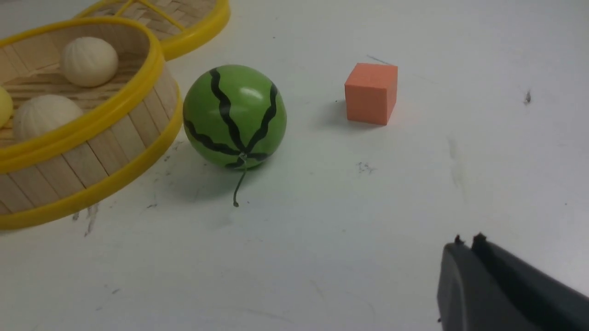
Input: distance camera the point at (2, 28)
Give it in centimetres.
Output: That's 66.3 cm.
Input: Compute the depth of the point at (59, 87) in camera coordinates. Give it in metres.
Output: Approximately 0.401 m.
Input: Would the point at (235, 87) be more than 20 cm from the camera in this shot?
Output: Yes.
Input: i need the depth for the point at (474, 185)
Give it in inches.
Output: Estimated at 10.7 in.
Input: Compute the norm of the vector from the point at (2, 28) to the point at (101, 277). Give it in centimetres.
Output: About 60.9 cm apart.
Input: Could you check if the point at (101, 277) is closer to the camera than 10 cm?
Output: No.
